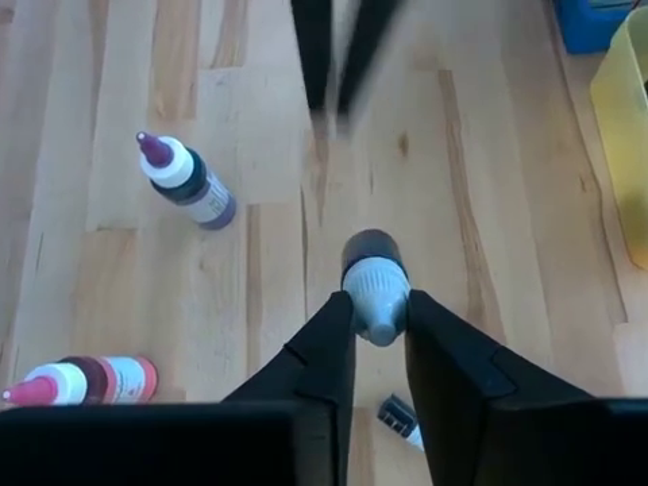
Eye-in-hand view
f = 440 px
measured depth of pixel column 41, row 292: 348 millimetres.
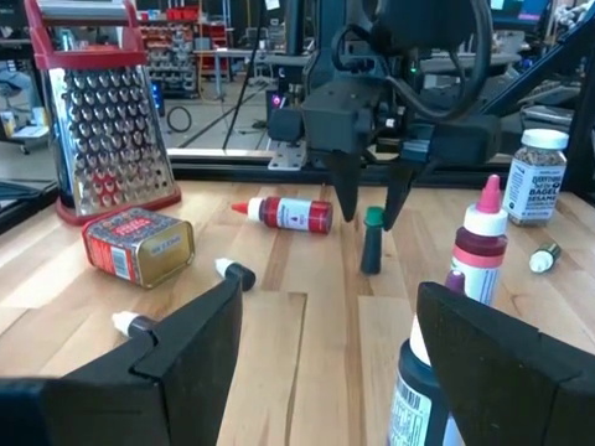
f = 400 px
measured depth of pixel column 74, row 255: 414 millimetres.
